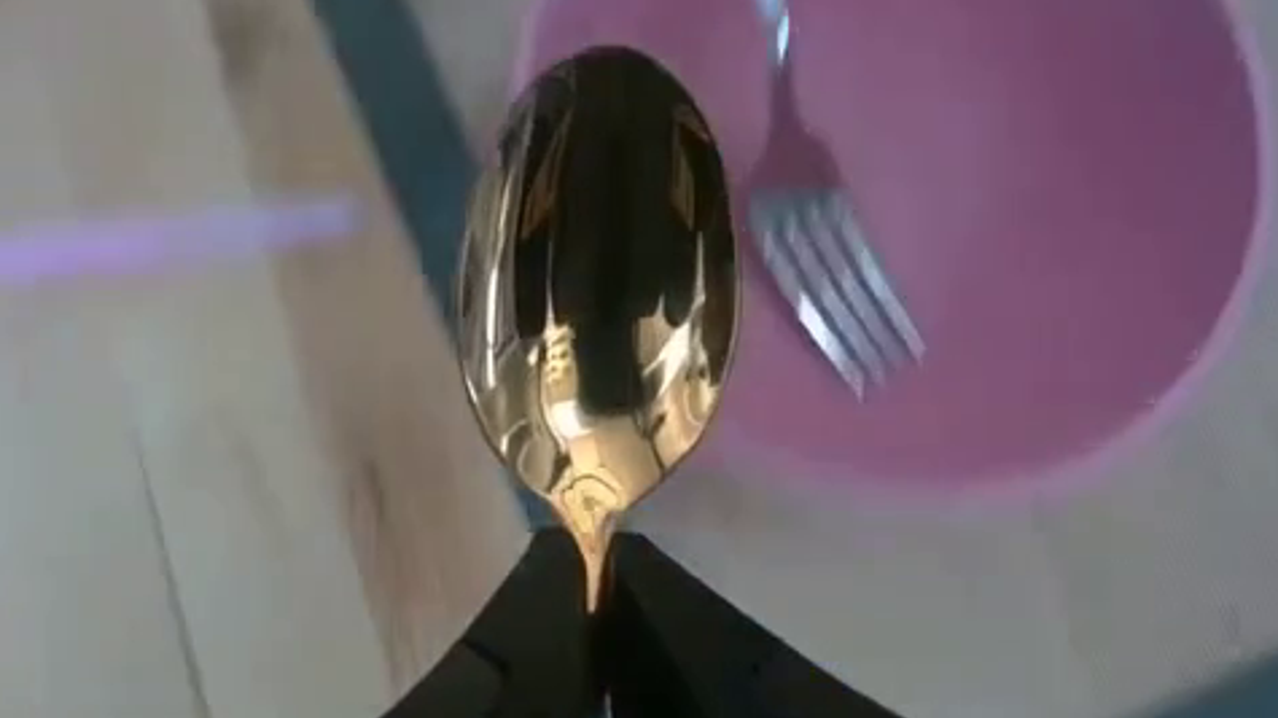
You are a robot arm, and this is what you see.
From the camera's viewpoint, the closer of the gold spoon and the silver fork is the gold spoon.
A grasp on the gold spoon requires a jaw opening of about 1.4 inches.
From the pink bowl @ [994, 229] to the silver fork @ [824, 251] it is 1.6 inches.
